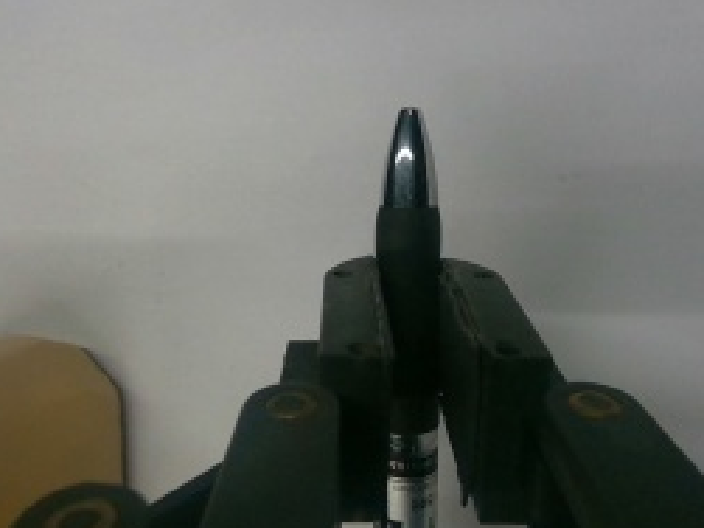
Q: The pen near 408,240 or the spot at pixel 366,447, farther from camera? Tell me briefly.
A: The pen near 408,240 is farther.
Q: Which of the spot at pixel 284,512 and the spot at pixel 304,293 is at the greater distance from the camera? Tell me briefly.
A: The more distant is the spot at pixel 304,293.
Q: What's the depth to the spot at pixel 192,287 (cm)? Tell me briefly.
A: The depth is 16.5 cm.
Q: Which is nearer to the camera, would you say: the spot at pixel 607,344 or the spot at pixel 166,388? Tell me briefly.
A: The spot at pixel 607,344 is the nearer one.
